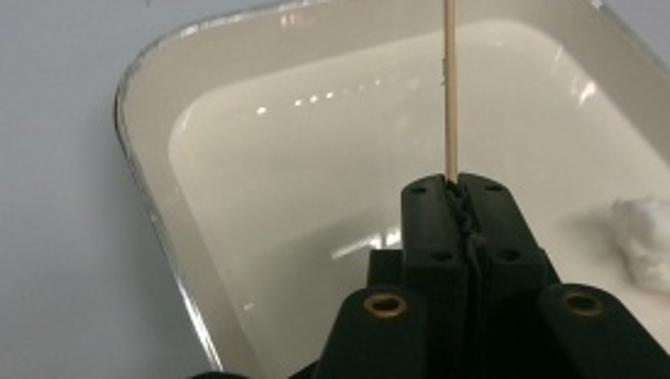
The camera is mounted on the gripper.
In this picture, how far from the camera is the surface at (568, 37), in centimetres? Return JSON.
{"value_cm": 17.5}
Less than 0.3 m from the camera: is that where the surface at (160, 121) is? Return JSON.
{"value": true}
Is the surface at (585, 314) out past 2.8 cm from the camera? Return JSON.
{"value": true}
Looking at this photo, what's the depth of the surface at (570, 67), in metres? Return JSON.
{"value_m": 0.174}
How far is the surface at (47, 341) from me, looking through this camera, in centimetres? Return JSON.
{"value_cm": 11.6}
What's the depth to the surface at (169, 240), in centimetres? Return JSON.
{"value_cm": 11.0}
